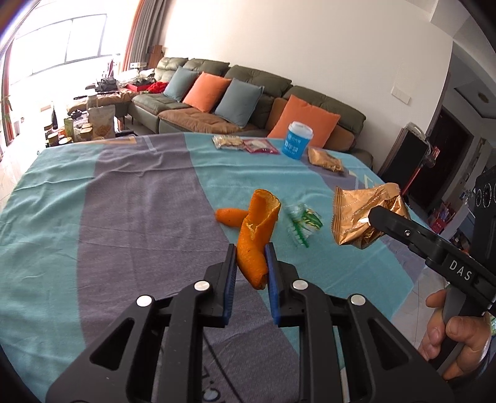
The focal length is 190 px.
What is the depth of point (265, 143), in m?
0.438
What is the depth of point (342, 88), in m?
1.294
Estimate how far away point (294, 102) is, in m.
1.268
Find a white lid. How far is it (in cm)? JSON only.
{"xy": [300, 129], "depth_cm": 39.7}
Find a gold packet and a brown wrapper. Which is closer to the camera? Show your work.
Gold packet: pixel (221, 140), depth: about 37.5 cm
Brown wrapper: pixel (350, 225), depth: about 14.4 cm
Depths: 14.4 < 37.5
Closer to the camera: brown wrapper
